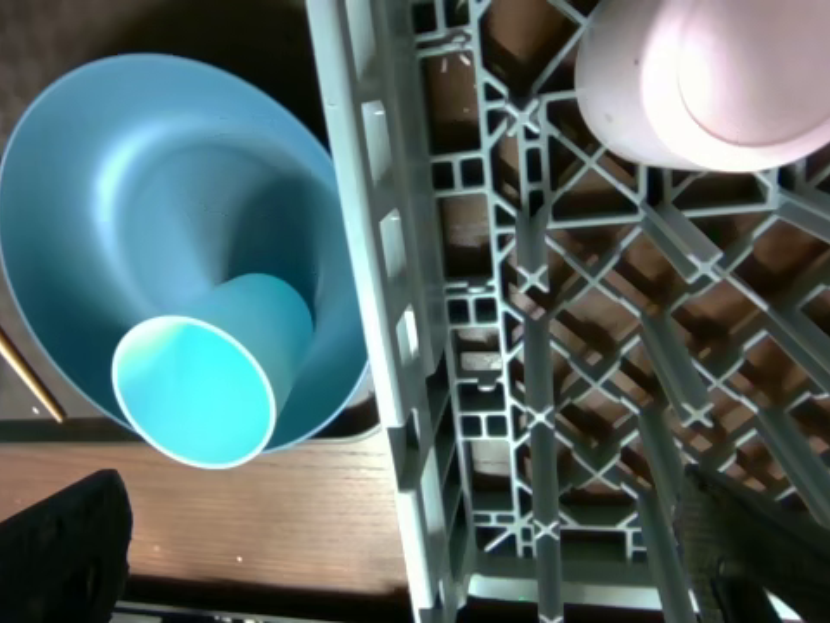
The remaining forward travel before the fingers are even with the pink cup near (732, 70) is 3.1 inches.
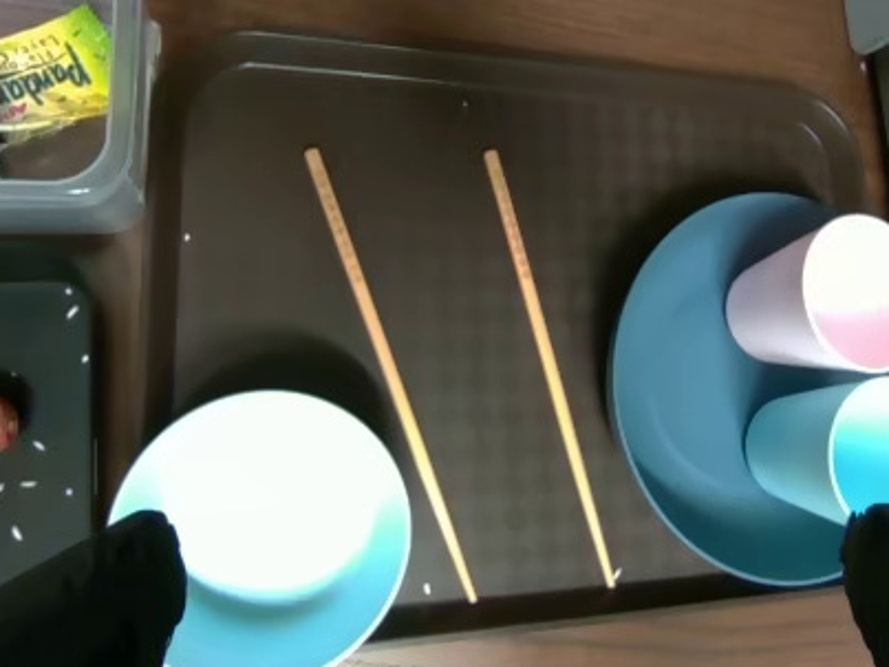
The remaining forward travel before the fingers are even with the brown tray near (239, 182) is 10.6 inches.
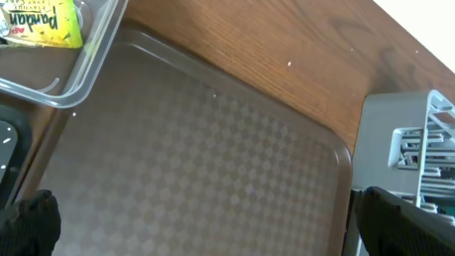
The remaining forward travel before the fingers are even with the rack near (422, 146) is 11.2 inches.
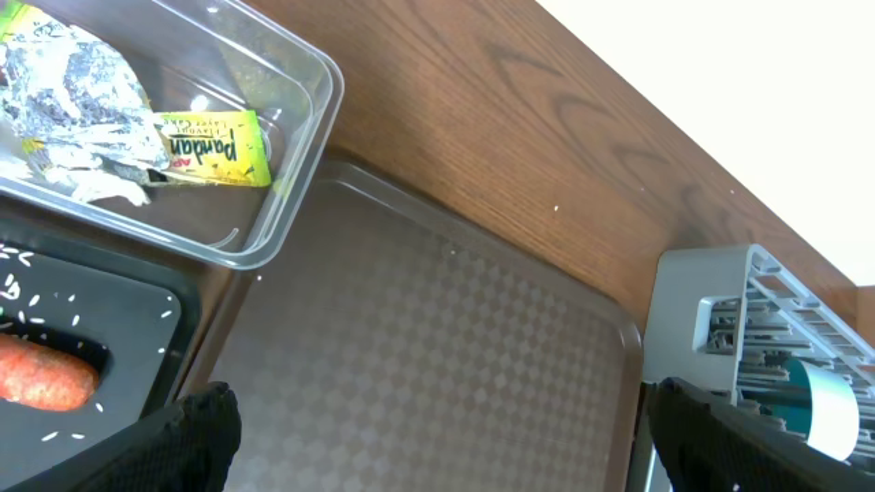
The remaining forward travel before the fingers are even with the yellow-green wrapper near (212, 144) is 8.9 inches.
